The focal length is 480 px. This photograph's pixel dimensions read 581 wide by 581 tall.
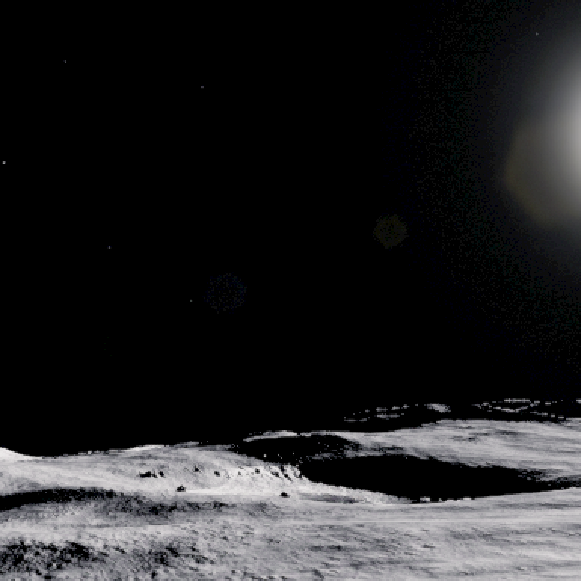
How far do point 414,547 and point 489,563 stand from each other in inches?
371

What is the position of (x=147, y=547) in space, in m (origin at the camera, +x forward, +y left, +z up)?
(48.78, 13.34, -24.58)

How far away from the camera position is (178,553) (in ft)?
151

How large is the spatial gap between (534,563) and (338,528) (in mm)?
24207

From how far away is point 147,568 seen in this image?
138 feet

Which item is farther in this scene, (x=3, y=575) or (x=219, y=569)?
(x=3, y=575)

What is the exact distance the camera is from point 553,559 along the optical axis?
34.2 meters

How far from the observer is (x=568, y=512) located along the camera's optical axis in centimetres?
7034

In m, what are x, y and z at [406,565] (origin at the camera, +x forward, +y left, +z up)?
(36.36, -8.77, -20.29)

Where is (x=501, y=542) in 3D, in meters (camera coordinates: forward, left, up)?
(41.97, -18.46, -21.86)

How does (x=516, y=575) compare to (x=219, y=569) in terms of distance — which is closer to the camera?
(x=516, y=575)

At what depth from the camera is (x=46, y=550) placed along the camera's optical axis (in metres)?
48.9

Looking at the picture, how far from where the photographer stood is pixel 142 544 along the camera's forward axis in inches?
1966

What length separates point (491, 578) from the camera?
29.7m

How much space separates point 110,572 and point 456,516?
176ft

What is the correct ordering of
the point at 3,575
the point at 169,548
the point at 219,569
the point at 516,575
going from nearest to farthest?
the point at 516,575 < the point at 219,569 < the point at 3,575 < the point at 169,548

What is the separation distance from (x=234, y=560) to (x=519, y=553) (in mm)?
23024

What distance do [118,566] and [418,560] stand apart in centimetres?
2489

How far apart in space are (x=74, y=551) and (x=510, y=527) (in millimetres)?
42024

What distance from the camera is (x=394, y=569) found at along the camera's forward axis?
35254 millimetres

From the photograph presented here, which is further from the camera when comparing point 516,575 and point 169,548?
point 169,548

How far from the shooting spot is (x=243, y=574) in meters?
37.8

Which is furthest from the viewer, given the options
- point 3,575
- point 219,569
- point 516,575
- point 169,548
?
point 169,548
